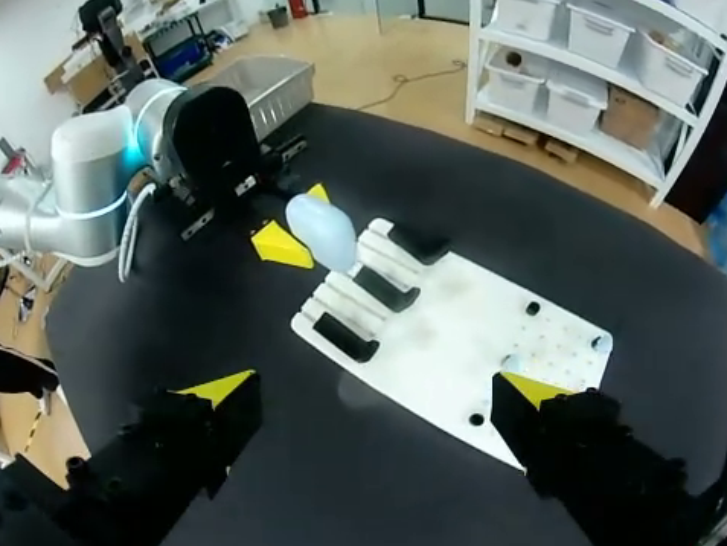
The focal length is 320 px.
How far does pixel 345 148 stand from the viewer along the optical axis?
449mm

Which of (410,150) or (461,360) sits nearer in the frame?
(461,360)

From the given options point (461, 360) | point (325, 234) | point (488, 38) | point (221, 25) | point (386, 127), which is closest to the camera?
point (325, 234)

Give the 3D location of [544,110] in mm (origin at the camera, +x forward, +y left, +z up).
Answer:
(1282, -897, 818)

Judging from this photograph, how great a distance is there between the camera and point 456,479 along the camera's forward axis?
0.228m

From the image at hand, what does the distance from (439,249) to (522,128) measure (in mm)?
1559

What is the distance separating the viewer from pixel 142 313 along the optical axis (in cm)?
36.0

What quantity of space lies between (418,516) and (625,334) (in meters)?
0.275

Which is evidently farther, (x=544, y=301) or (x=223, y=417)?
(x=544, y=301)

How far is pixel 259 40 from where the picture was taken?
2.934m

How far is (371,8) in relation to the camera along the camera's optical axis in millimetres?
2821

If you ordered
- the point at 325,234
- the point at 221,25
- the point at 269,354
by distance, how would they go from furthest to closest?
the point at 221,25 > the point at 269,354 > the point at 325,234

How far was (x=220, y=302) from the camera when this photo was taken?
350 millimetres

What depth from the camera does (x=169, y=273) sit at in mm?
384

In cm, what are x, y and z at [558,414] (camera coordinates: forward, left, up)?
(6.8, -5.1, -3.8)

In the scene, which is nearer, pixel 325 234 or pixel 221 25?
pixel 325 234

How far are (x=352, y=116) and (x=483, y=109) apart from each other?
1.305 m

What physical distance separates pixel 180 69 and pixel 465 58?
2946 millimetres

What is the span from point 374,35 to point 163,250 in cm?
302.1

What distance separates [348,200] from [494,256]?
7.46 inches

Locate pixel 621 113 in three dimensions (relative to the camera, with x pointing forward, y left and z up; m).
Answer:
(1.044, -1.233, 0.775)

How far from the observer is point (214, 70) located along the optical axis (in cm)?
267.5

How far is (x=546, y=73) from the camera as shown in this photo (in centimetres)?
113.4
